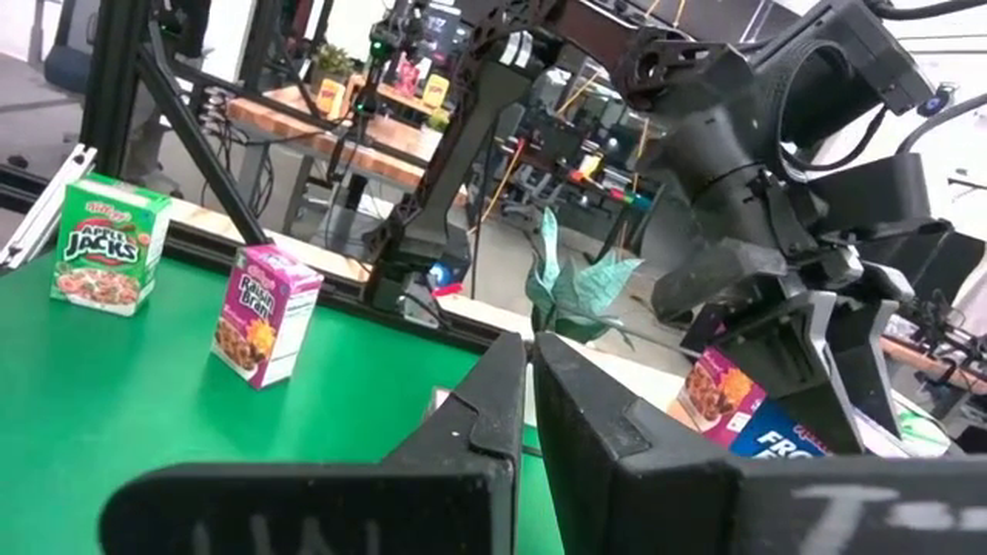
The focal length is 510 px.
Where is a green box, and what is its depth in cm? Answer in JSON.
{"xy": [114, 213], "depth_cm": 47.0}
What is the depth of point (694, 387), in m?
0.48
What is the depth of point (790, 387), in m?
0.25
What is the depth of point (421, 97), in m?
2.10
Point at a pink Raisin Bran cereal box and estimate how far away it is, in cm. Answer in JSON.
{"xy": [272, 292], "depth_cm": 46.1}
